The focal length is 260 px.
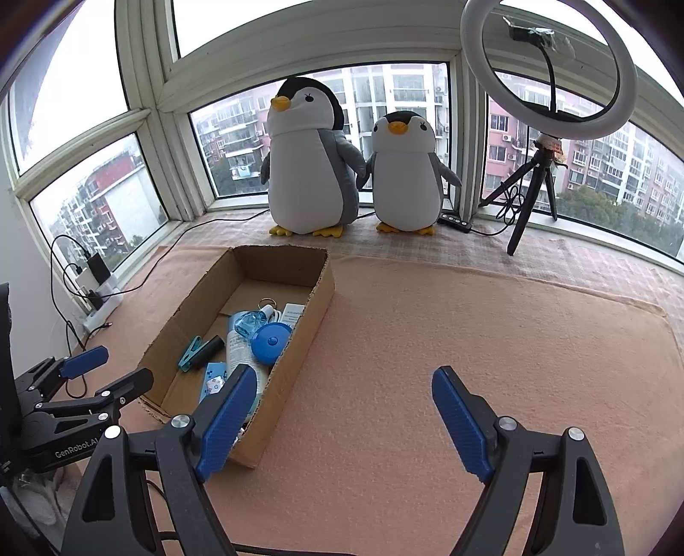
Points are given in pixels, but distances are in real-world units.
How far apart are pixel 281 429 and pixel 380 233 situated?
36.3 cm

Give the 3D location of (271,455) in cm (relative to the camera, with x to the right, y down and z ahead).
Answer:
(-7.0, 15.4, 21.7)

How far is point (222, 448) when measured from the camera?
7.1cm

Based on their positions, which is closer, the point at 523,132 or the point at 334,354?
the point at 334,354

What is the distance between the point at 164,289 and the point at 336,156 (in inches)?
16.26

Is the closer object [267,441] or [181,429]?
[181,429]

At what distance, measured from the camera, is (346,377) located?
27.3cm

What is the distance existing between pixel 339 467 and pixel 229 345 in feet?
0.58

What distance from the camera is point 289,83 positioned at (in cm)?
34.9

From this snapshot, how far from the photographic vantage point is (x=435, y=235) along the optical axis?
0.45m

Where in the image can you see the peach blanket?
(428,342)

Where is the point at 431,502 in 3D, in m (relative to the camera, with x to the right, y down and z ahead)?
(0.077, 0.177, 0.167)

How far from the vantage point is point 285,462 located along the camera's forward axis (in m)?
0.21

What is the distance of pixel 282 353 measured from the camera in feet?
0.75

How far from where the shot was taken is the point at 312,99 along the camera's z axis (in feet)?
1.16

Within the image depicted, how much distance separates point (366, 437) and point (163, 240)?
70.7 centimetres

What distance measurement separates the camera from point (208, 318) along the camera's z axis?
1.125 ft

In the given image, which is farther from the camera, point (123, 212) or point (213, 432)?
point (123, 212)
